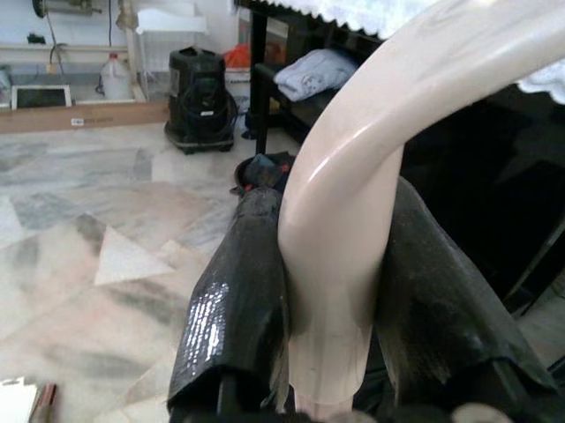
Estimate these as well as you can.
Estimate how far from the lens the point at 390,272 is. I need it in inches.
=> 2.6 inches
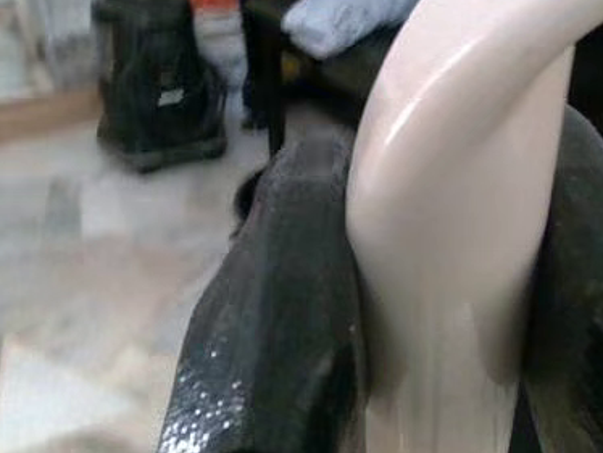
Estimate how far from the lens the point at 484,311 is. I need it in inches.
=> 2.7 inches
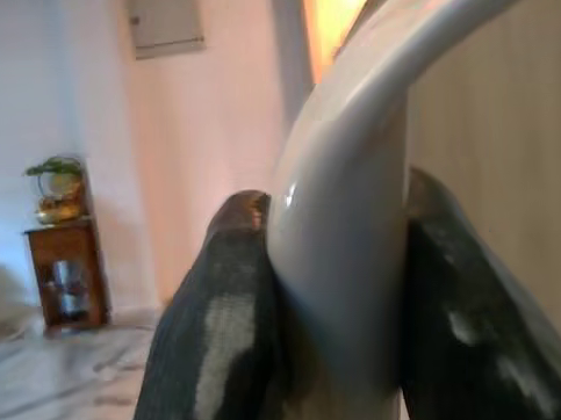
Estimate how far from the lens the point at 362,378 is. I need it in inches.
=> 2.8 inches
